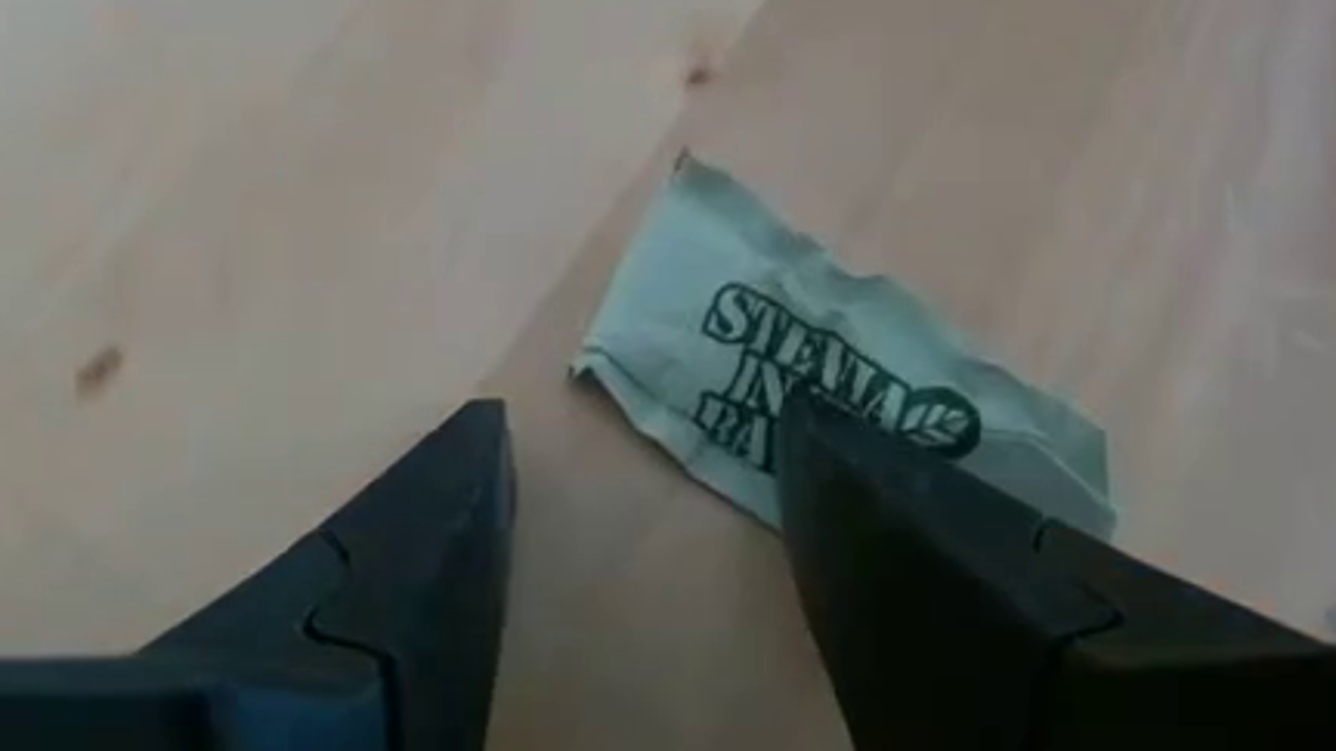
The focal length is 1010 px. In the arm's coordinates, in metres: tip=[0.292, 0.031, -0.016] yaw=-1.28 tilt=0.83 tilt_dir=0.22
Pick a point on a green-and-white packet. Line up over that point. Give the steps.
Green-and-white packet: pixel (737, 319)
Where the gripper would land: (636, 431)
Offset right in the picture ≈ 0.012 m
Offset up in the picture ≈ 0.013 m
Picture right, in the arm's axes = (cos(yaw), sin(yaw)) = (cos(-1.28), sin(-1.28)) = (0.287, -0.958)
Picture up, in the arm's axes = (-sin(yaw), cos(yaw)) = (0.958, 0.287)
Move = offset right × picture right + offset up × picture up = 0.012 × (0.287, -0.958) + 0.013 × (0.958, 0.287) = (0.016, -0.008) m
New position = tip + move = (0.292, 0.031) + (0.016, -0.008) = (0.308, 0.023) m
Distance to move = √(0.016² + (-0.008)²) = 0.018 m
Lined up before the move (within 0.02 m)? 0.018 < 0.02, so yes
